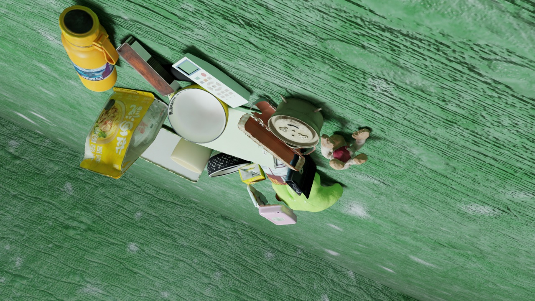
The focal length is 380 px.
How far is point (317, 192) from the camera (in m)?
0.98
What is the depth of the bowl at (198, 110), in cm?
75.6
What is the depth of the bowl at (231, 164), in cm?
105.0
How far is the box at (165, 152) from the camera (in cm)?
116.7
